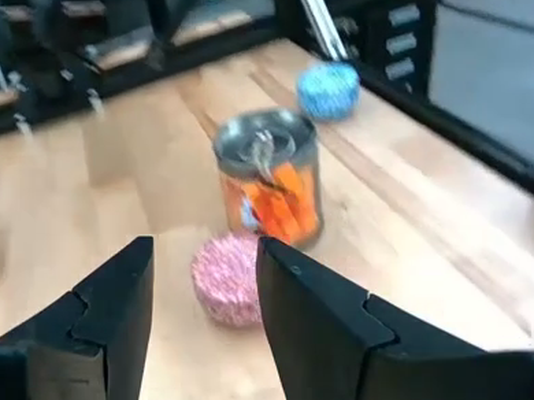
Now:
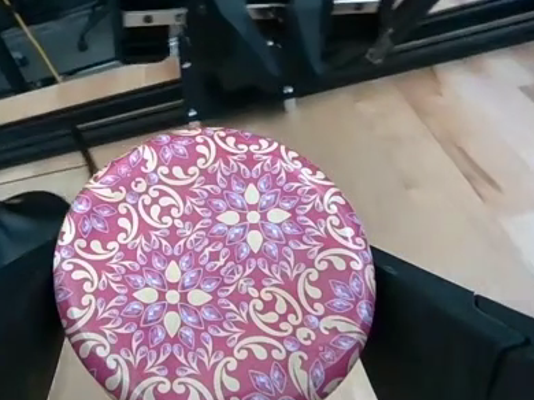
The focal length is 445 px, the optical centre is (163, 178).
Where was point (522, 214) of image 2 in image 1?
hidden
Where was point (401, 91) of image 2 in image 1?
[175, 85]
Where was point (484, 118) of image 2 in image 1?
[223, 94]
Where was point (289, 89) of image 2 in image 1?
[92, 91]
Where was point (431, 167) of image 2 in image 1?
[184, 127]
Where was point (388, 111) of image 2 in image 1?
[164, 99]
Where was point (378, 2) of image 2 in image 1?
[102, 6]
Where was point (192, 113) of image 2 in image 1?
[19, 117]
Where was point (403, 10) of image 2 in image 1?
[164, 28]
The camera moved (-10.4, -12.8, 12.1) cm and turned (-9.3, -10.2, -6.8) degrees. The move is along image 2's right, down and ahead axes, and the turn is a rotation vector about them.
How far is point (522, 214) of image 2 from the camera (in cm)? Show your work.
In image 1: hidden, so can't triangulate
Estimated depth ≈ 33.2 cm
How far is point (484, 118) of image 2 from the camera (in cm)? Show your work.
In image 1: (223, 94)
Lens distortion: small
Corrected for the turn = (223, 94) rotated by (9.3, 10.2, 6.8) degrees = (326, 24)
Parallax in x = 326 − 484 = -158 px
Pixels from centre = 326 − 163 = 163 px
Depth = (focal length × move right − pixels from centre × move ahead) ÷ parallax = (445 × (-10.4) − 163 × 12.1) ÷ (-158) = (-4628 − 1972.3) ÷ (-158) = -6600.3 ÷ (-158) = 41.8 cm
